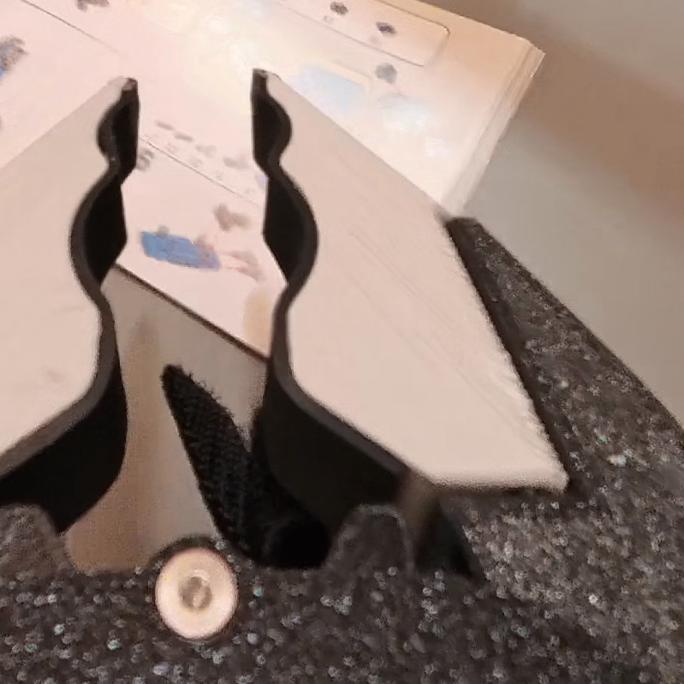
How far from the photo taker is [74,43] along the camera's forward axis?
0.199 m

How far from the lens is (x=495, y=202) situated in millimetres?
203

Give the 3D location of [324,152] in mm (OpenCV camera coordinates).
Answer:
(-3, -30, 106)

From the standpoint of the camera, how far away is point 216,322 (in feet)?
0.626

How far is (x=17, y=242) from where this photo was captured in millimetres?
83

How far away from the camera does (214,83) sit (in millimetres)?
205

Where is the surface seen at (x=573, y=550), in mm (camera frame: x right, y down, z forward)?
(18, 16, 70)

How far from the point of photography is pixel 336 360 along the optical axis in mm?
79

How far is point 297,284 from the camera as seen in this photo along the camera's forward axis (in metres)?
0.101

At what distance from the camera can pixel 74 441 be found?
71mm

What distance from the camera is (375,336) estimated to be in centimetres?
8.2
